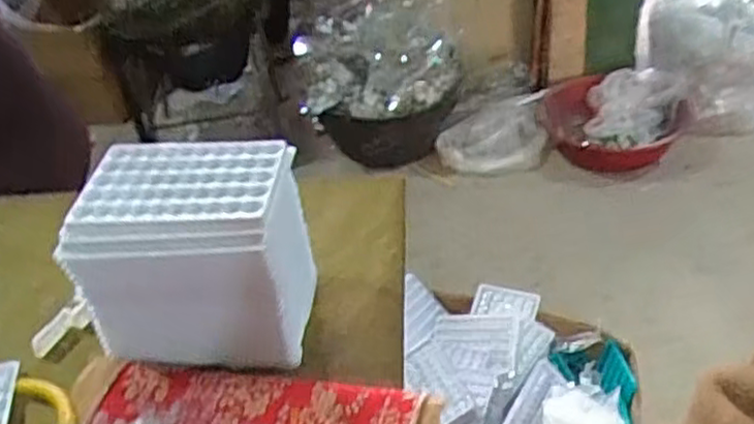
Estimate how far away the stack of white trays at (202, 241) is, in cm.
48.9
